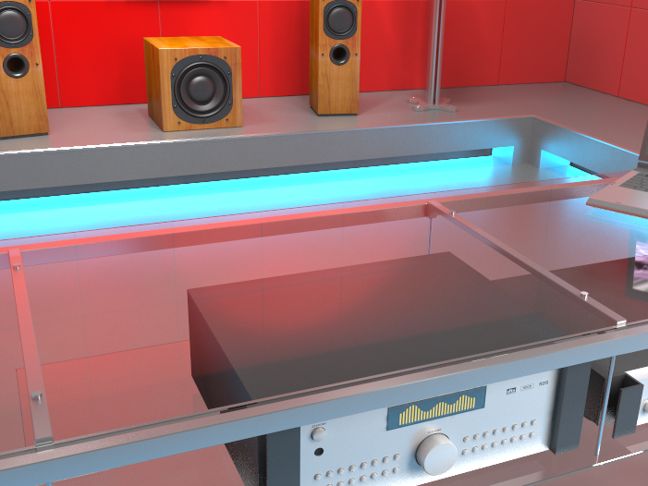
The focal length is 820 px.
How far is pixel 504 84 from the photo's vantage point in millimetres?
4937

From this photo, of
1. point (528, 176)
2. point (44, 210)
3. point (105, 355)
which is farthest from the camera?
point (528, 176)

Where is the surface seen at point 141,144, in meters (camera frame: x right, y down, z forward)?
(-0.75, -0.41, 3.45)

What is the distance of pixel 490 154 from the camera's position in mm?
4361

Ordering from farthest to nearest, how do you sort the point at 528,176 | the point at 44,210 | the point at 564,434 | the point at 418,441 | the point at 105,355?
1. the point at 528,176
2. the point at 44,210
3. the point at 564,434
4. the point at 418,441
5. the point at 105,355

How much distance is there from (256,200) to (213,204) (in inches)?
7.5

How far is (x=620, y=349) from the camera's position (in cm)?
99

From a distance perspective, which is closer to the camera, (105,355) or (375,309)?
(105,355)

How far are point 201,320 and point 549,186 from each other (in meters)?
0.80

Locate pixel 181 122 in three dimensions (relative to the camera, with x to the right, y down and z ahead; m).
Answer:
(-0.63, -0.53, 3.66)

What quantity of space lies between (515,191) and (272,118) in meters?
2.58

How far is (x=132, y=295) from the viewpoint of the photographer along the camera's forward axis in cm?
104

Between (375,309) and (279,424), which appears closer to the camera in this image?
(279,424)

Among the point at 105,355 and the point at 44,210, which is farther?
the point at 44,210

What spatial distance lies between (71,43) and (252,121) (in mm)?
939

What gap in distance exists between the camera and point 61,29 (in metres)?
3.93

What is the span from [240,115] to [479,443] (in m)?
2.92

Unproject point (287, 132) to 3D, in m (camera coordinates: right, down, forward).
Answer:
(-0.16, -0.49, 3.68)

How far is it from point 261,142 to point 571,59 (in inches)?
93.4

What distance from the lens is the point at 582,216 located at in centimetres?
135

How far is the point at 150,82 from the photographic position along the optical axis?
12.4 ft

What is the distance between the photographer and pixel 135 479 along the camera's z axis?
1036mm

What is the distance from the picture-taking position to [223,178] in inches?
152
